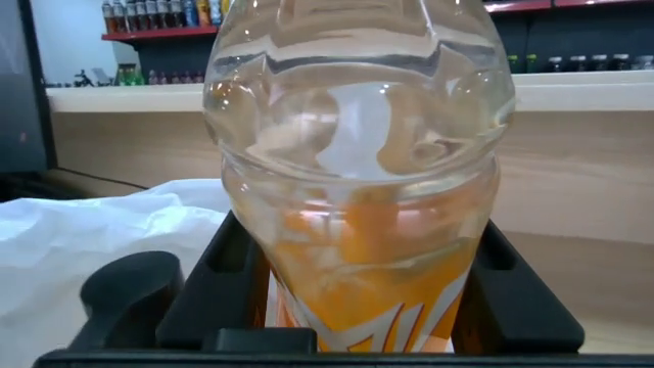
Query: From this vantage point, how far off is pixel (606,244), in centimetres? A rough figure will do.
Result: The z-distance from the camera to pixel (606,244) is 37 cm.
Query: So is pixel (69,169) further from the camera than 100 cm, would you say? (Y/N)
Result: N
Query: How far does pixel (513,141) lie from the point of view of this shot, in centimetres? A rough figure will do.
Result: The camera is separated from pixel (513,141) by 37 cm.
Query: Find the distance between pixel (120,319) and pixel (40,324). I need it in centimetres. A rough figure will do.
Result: A string stretched from pixel (120,319) to pixel (40,324) would measure 12 cm.
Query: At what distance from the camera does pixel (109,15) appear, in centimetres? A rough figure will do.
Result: In this image, the depth of pixel (109,15) is roughly 178 cm.
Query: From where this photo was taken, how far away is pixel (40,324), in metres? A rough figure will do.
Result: Along the camera's viewing axis, pixel (40,324) is 0.19 m out.
